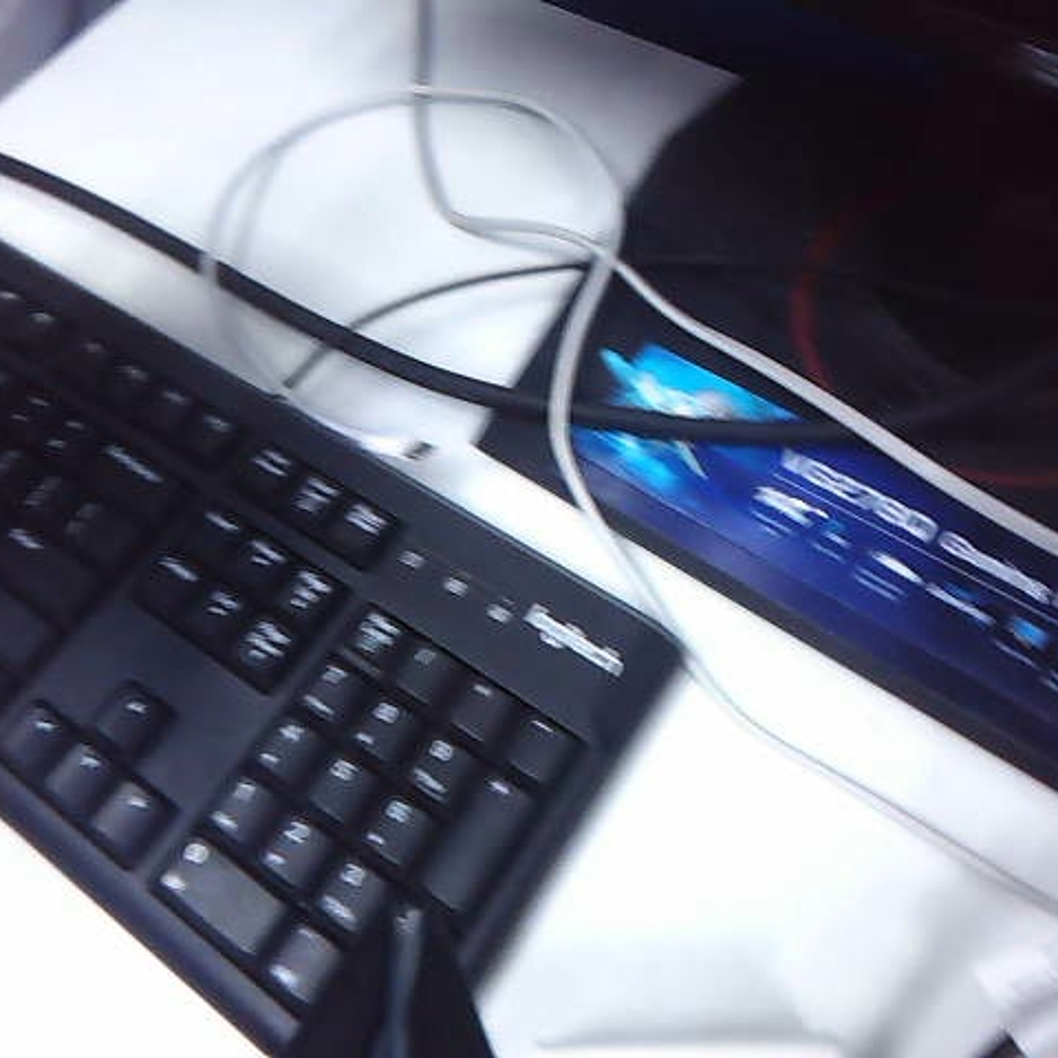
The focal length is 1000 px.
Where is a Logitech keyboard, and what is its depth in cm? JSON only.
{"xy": [281, 704], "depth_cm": 28.3}
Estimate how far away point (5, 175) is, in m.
0.422
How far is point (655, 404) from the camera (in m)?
0.329
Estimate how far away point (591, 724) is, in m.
0.275
